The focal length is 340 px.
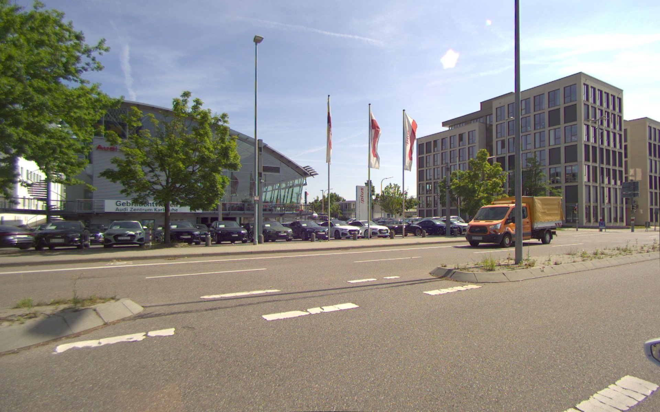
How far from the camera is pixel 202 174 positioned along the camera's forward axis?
54.8ft

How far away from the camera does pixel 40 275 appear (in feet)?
26.9

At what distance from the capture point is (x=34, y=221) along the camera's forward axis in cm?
6093

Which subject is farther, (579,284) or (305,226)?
(305,226)

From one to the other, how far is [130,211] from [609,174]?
8145 cm

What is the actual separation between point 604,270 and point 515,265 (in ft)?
8.22

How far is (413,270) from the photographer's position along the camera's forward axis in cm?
846

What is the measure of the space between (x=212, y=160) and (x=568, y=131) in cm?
6752

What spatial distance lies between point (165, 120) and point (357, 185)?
17.1m

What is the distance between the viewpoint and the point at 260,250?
1503 centimetres

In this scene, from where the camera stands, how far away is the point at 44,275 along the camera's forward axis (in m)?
8.13

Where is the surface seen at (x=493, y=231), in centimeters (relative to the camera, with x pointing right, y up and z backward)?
(805, -112, -1690)

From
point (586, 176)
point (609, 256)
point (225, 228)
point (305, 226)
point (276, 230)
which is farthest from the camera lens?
point (586, 176)

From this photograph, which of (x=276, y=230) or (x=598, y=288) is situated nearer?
(x=598, y=288)

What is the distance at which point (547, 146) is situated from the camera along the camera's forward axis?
212ft

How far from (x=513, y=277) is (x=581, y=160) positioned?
220 ft

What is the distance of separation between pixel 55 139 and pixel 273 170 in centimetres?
2679

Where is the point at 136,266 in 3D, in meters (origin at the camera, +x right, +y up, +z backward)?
(-5.59, -1.60, -9.66)

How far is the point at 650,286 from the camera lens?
6797 millimetres

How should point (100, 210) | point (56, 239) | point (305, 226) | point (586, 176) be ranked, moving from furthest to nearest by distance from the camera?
point (586, 176) > point (100, 210) > point (305, 226) > point (56, 239)

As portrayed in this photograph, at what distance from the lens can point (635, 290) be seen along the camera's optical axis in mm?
6471

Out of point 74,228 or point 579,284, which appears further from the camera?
point 74,228

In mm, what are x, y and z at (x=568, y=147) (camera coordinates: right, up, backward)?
(42851, 10717, -61427)
